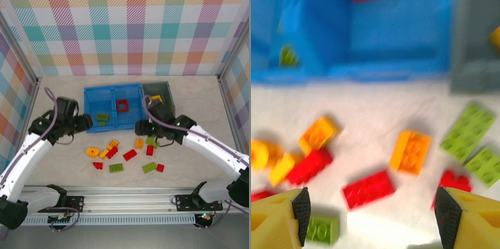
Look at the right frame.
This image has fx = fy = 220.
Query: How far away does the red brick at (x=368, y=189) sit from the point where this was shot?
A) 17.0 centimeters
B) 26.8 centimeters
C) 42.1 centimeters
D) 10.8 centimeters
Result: B)
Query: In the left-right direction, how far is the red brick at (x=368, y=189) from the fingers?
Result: left by 0.2 centimeters
